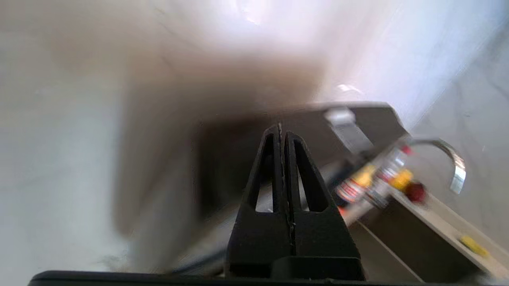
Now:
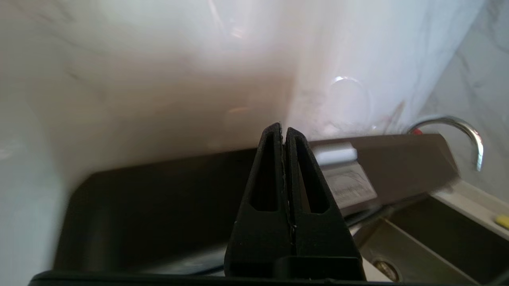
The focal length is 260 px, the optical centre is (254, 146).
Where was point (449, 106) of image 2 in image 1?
[440, 130]
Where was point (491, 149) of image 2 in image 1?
[471, 177]
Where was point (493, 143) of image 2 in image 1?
[473, 171]
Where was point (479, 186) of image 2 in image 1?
[451, 206]
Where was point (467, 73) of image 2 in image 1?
[461, 103]
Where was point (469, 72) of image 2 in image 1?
[463, 102]
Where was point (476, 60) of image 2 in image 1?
[471, 92]
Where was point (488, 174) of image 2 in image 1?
[461, 197]
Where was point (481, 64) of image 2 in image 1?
[475, 97]
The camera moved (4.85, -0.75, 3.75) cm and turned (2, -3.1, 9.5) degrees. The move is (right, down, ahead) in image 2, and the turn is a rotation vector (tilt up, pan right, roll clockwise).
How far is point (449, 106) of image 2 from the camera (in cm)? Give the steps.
Same point in image 1: (440, 130)
Lens distortion: small
Without the rotation = (440, 130) rotated by (-2, 3.1, -9.5) degrees = (457, 106)
Disparity in x = 457 - 449 = 8 px, too small to triangulate
Depth by eye ≈ 77.3 cm
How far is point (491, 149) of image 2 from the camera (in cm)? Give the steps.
Same point in image 1: (471, 177)
Lens distortion: small
Without the rotation = (471, 177) rotated by (-2, 3.1, -9.5) degrees = (500, 149)
Disparity in x = 500 - 491 = 9 px, too small to triangulate
Depth by eye ≈ 75.2 cm
